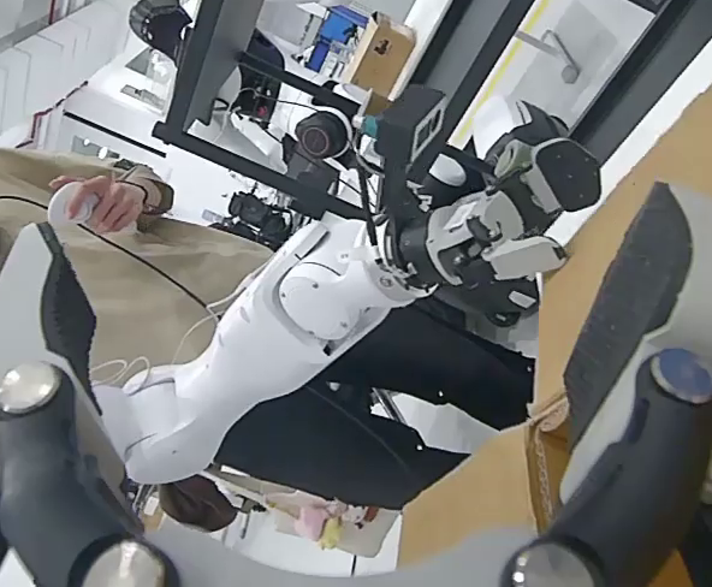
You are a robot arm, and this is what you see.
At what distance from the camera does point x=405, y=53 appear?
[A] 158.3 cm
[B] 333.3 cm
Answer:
A
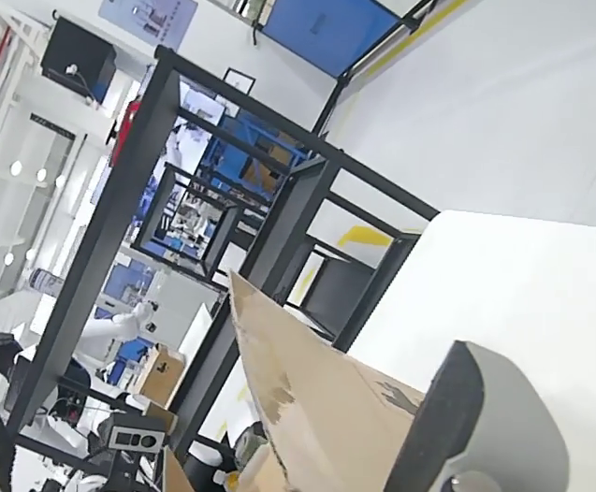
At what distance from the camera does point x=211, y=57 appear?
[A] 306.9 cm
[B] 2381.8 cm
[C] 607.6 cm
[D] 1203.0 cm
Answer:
A
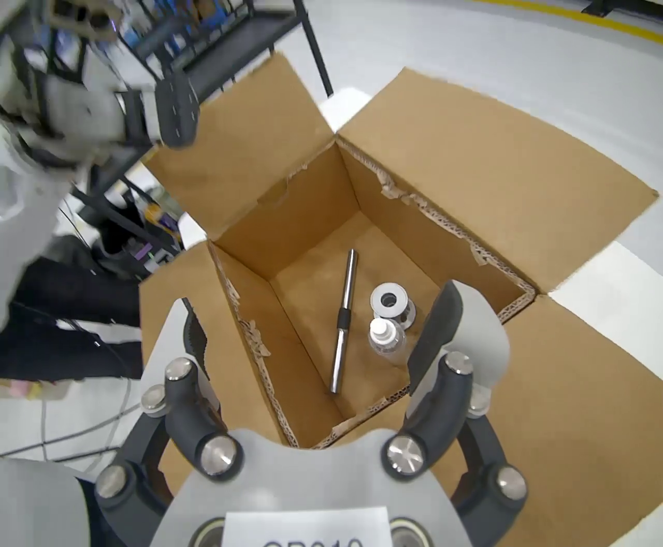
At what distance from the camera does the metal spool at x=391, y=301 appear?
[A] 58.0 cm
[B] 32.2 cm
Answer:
B
